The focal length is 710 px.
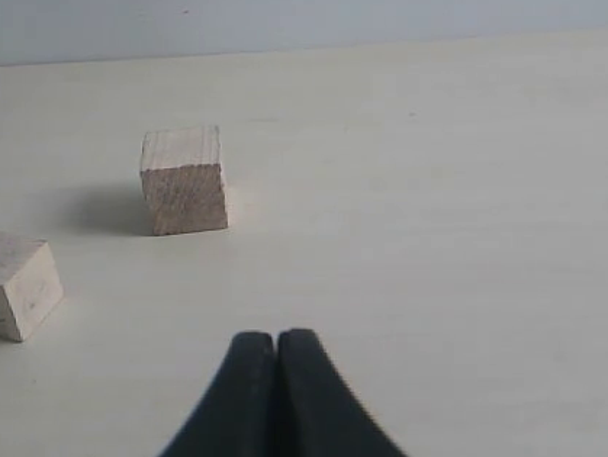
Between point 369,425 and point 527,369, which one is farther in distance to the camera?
point 527,369

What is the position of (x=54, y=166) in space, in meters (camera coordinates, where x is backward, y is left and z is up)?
(-0.531, 0.189, 0.047)

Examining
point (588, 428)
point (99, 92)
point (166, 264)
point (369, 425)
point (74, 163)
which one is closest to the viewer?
point (369, 425)

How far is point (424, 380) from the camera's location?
1.152ft

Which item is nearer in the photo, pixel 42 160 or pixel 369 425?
pixel 369 425

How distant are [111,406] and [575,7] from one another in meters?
0.545

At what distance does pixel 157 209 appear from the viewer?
17.30 inches

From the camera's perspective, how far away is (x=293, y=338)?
0.114m

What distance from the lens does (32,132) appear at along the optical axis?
22.70 inches

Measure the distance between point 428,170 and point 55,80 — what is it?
14.66 inches

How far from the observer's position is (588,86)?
583mm

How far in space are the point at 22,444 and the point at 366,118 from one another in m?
0.346

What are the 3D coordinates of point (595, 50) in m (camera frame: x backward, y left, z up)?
(-0.637, -0.255, 0.157)

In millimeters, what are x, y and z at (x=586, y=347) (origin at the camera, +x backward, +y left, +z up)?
(-363, -137, -57)

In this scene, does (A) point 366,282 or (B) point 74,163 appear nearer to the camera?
(A) point 366,282

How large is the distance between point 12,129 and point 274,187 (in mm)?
249

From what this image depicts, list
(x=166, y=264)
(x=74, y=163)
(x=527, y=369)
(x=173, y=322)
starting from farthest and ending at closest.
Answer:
1. (x=74, y=163)
2. (x=166, y=264)
3. (x=173, y=322)
4. (x=527, y=369)

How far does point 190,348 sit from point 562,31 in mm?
490

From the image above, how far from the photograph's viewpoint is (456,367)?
0.357m

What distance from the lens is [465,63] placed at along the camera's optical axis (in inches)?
24.84

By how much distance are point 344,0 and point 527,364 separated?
413 millimetres

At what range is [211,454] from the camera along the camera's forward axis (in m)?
0.081

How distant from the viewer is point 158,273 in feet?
1.385
